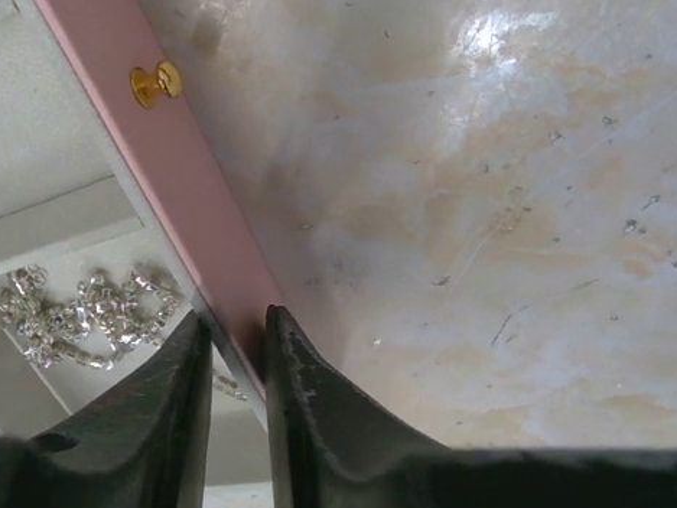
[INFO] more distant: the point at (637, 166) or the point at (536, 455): the point at (637, 166)
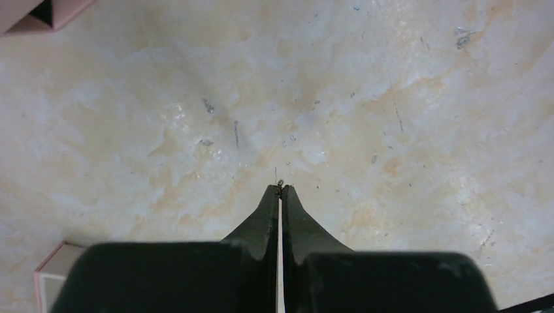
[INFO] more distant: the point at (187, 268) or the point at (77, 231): the point at (77, 231)
